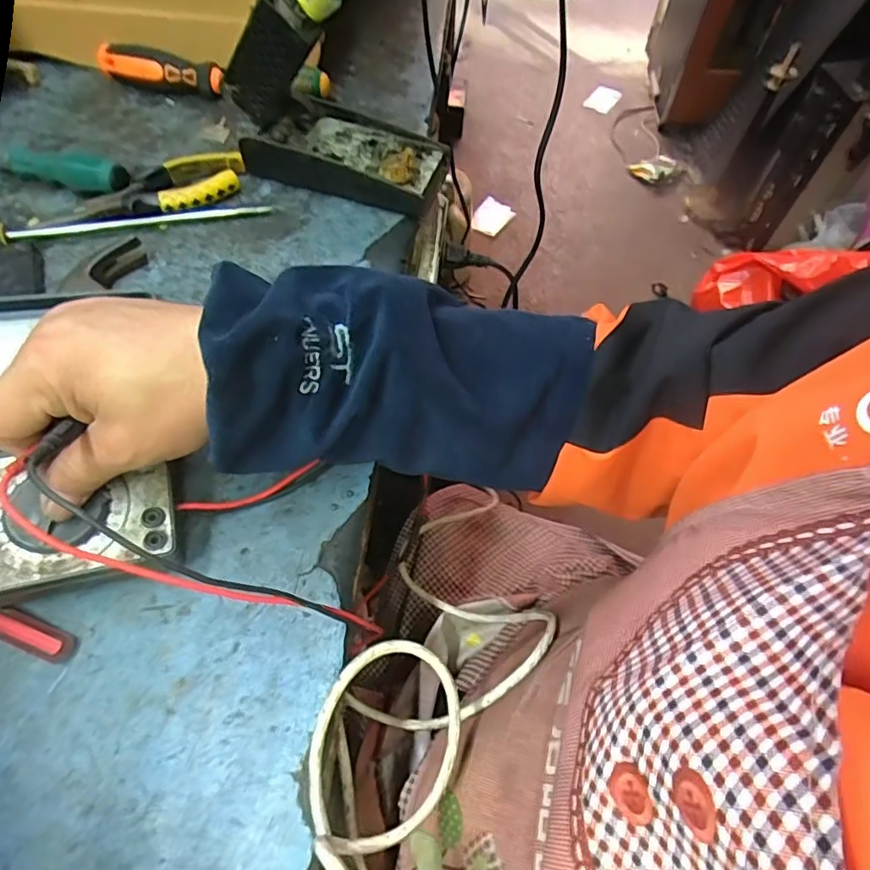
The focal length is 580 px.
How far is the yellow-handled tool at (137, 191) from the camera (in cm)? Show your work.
Opposite edges: (27, 219), (240, 181)
Physical size across the line of sight ≈ 17.2 cm
Size in pixels = sqrt((240 - 27)^2 + (219 - 181)^2) = 216 px
Depth = focal length * physical size / size in pixels = 580 * 17.2 / 216 = 46.2 cm
